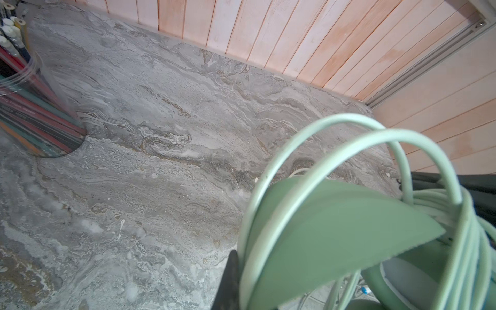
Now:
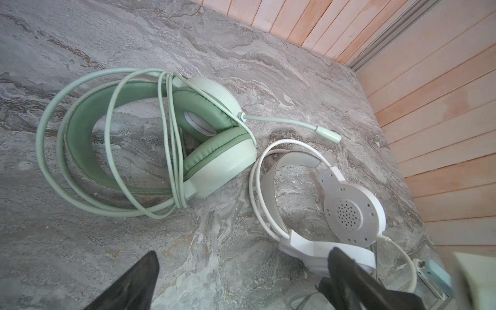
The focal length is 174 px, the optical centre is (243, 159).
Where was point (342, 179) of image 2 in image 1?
hidden
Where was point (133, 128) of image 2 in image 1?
[206, 155]
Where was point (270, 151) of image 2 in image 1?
[293, 176]
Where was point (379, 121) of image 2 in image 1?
[391, 154]
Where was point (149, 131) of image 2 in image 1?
[215, 157]
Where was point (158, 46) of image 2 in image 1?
[220, 98]
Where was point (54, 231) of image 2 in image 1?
[168, 214]
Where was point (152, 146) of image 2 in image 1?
[216, 168]
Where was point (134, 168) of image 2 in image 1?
[207, 181]
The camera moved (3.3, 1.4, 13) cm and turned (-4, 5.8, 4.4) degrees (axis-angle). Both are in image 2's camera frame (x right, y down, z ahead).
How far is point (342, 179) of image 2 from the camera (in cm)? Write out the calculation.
Match in image 1: hidden, so can't triangulate
Estimated depth ≈ 31.4 cm
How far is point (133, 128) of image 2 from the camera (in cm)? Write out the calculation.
Match in image 1: (206, 155)
Lens distortion: small
Corrected for the turn = (206, 155) rotated by (4, -5.8, -4.4) degrees = (186, 146)
Shift in x = 186 - 133 = 53 px
Pixels from centre = 186 - 243 = -57 px
Depth = (focal length × move right - pixels from centre × move ahead) / shift = (174 × 3.3 - (-57) × 13) / 53 = (574.2 - (-741)) / 53 = 1315.2 / 53 = 24.8 cm
